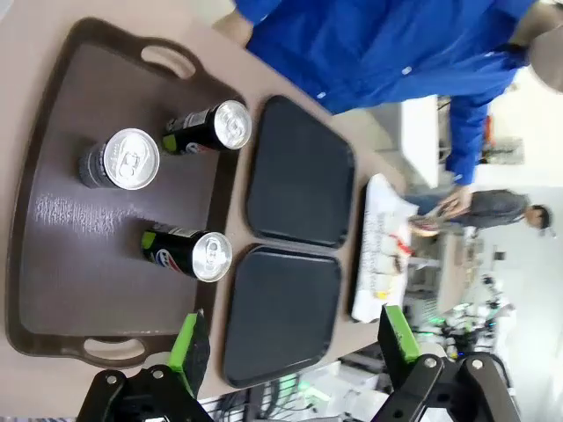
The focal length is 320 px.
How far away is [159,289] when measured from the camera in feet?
1.313

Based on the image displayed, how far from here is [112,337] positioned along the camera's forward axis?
0.346m

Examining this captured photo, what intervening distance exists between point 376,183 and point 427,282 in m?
2.613

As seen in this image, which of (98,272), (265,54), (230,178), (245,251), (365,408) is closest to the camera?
(98,272)

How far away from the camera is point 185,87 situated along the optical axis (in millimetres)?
411

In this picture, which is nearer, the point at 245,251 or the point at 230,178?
the point at 230,178

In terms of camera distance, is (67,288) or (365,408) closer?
(67,288)

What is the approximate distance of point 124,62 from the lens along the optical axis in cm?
33.7

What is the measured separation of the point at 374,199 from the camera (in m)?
0.827

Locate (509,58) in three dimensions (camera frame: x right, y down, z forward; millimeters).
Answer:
(439, -301, 445)

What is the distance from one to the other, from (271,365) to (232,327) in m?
0.153

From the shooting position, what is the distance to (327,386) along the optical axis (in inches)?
38.33

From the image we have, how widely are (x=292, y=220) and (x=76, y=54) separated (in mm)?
463

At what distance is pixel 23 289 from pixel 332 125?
0.677 m

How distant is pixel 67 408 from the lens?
29.0cm

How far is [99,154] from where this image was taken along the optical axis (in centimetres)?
23.8

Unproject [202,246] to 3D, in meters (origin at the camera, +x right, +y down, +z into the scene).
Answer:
(-0.078, 0.031, 0.309)

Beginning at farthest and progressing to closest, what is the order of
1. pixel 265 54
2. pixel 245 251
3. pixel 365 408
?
1. pixel 365 408
2. pixel 265 54
3. pixel 245 251

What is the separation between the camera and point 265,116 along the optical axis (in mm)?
536

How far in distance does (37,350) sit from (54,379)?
0.058 meters

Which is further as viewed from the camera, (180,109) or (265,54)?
(265,54)

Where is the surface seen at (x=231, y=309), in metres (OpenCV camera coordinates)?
(-0.080, 0.152, 0.498)

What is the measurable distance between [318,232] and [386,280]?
0.347 meters
